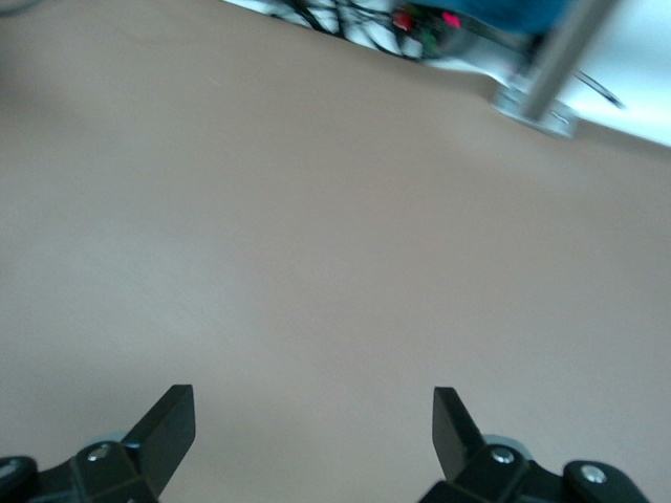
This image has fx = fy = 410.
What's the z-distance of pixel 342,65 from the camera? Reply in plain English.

In this image, the depth of pixel 342,65 is roughly 19.7 inches.

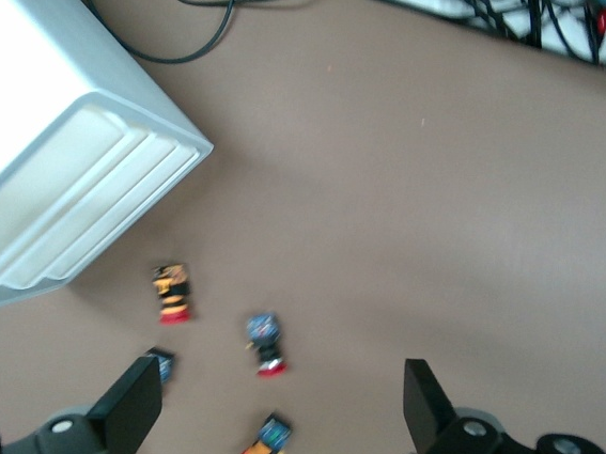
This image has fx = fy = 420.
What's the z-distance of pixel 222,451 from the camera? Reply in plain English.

In this image, the depth of pixel 222,451 is roughly 22.6 inches.

